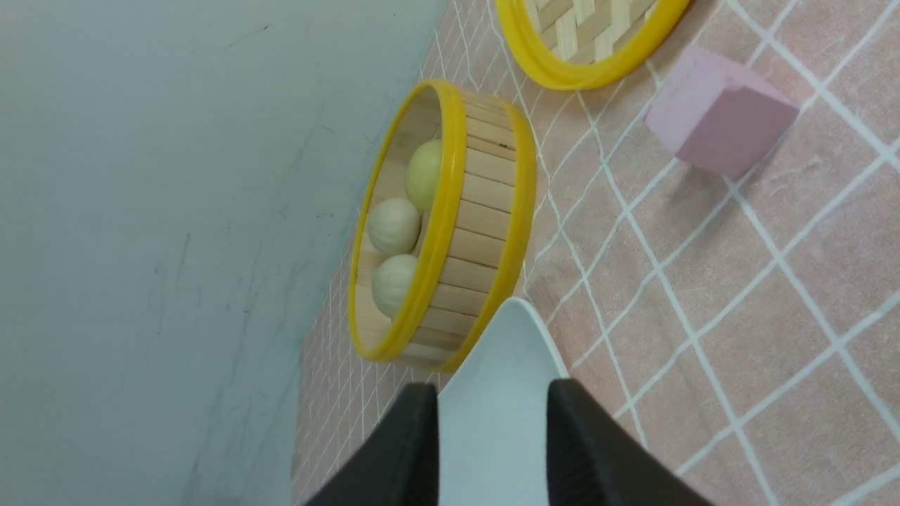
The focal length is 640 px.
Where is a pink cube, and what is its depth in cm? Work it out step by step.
Position in the image: (720, 114)
Edge pixels: (665, 80), (768, 151)
Span in pixels = √((768 - 665)² + (151 - 80)²) = 125 px
Physical span ≈ 4.8 cm
Depth = focal length · physical span / span in pixels = 640 · 4.8 / 125 = 24.6 cm
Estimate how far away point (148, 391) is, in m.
1.004
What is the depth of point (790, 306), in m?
0.224
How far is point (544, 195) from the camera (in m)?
0.413
